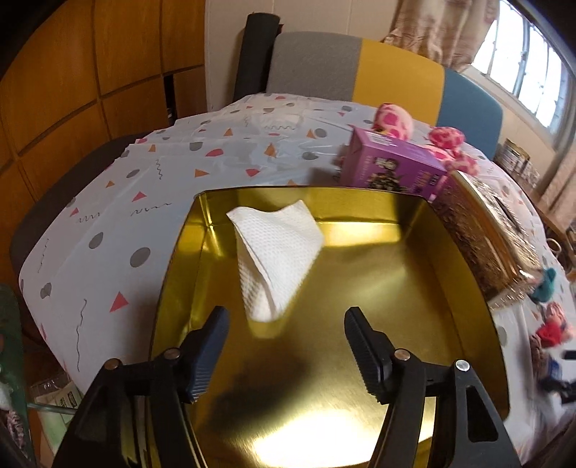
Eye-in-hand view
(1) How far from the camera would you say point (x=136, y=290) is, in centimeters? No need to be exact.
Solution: 20 centimeters
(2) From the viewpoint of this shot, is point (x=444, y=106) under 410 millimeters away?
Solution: No
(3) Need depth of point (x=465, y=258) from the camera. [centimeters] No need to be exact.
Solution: 18 centimeters
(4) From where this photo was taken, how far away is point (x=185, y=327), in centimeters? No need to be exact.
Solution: 17 centimeters
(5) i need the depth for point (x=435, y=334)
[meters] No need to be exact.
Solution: 0.18 meters
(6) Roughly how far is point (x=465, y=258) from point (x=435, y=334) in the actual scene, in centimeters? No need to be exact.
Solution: 8 centimeters
